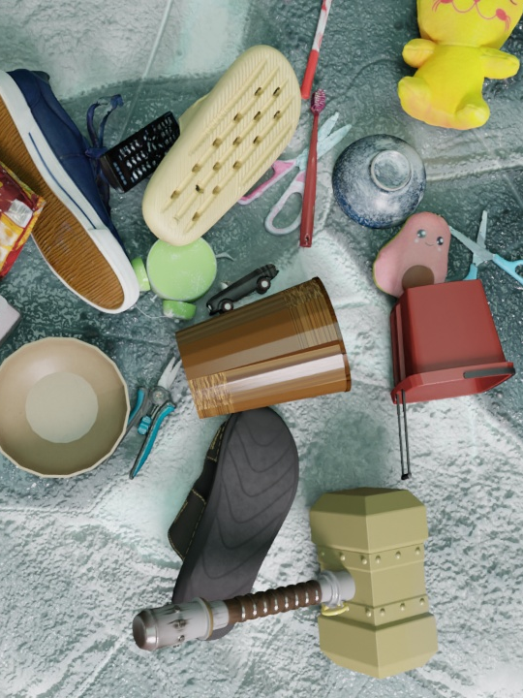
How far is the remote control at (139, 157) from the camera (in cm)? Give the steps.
Edge pixels: (104, 178), (179, 129)
Real span across the line of sight ~ 9.8 cm
Span in pixels = sqrt((179 - 104)**2 + (178 - 129)**2) = 90 px
Focal length ~ 890 px
Distance = focal length * real span / span in pixels = 890 * 9.8 / 90 = 96.9 cm
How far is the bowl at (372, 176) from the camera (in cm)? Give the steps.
Edge pixels: (378, 134), (378, 229)
Real span across the line of sight ~ 11.1 cm
Span in pixels = 229 - 134 = 95 px
Distance = focal length * real span / span in pixels = 890 * 11.1 / 95 = 104.0 cm
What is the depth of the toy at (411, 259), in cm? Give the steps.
Edge pixels: (413, 214), (412, 287)
Real span across the line of sight ~ 8.7 cm
Span in pixels = sqrt((413 - 412)**2 + (287 - 214)**2) = 73 px
Distance = focal length * real span / span in pixels = 890 * 8.7 / 73 = 106.1 cm
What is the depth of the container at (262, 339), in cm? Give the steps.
Edge pixels: (186, 378), (340, 331)
Real span across the line of sight ~ 17.8 cm
Span in pixels = sqrt((340 - 186)**2 + (378 - 331)**2) = 161 px
Distance = focal length * real span / span in pixels = 890 * 17.8 / 161 = 98.4 cm
